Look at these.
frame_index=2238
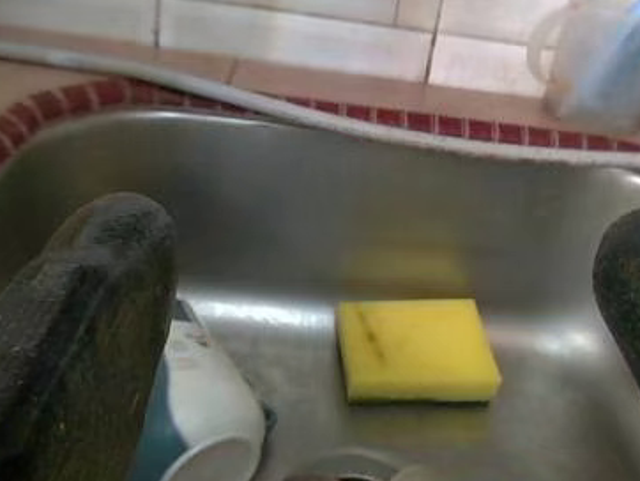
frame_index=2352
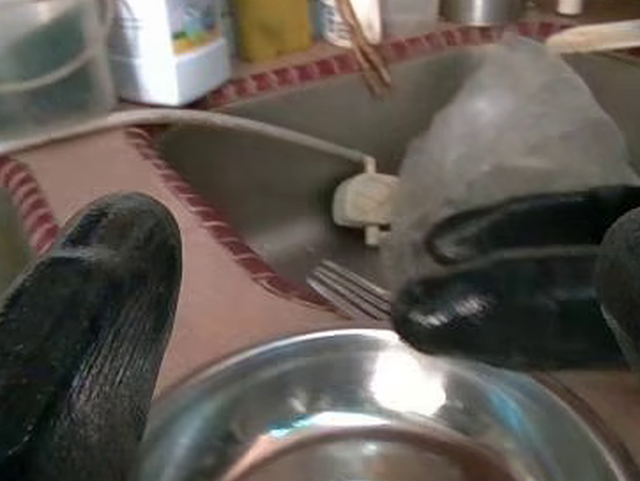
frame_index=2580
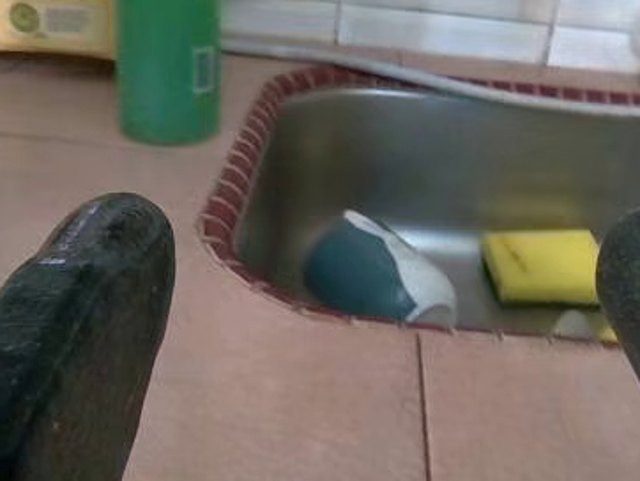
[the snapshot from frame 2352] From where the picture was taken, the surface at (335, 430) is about 23.6 cm away.
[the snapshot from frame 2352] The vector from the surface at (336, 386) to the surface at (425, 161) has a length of 37.5 cm.
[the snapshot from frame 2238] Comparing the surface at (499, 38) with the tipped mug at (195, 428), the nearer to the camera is the tipped mug at (195, 428).
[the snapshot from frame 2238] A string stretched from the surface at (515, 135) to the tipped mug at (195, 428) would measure 25.5 cm.
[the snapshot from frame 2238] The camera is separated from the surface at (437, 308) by 47.0 cm.
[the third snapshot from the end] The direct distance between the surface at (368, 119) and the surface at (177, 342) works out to 17.3 cm.
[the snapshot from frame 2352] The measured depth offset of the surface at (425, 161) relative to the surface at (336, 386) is 34.9 cm.
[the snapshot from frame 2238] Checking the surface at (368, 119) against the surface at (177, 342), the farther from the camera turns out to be the surface at (368, 119).
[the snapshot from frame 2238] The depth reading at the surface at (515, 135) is 43.5 cm.
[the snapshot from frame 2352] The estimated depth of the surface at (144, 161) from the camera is 44.4 cm.
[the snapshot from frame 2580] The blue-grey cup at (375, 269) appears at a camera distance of 48.0 cm.
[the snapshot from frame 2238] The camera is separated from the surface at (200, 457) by 32.8 cm.
